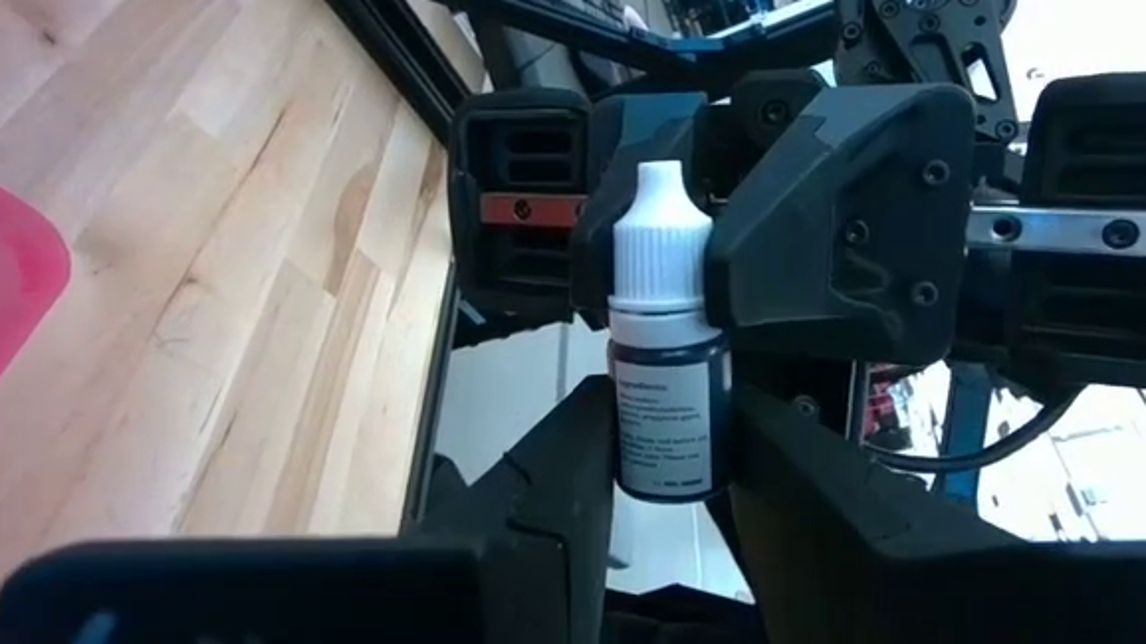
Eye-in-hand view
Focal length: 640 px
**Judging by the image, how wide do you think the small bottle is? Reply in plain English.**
From the image, the width of the small bottle is estimated at 1.4 centimeters.

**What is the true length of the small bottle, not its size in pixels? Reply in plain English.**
The physical length of the small bottle comes to roughly 4.8 centimeters.

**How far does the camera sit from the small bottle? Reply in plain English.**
The camera is separated from the small bottle by 8.7 centimeters.

